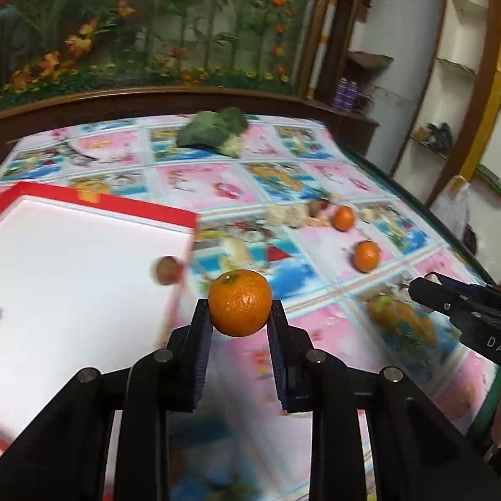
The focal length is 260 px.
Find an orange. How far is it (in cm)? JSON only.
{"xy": [241, 296], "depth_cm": 10.4}
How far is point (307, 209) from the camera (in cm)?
32.0
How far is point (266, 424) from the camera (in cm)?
13.7
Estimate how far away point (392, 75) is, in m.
1.187
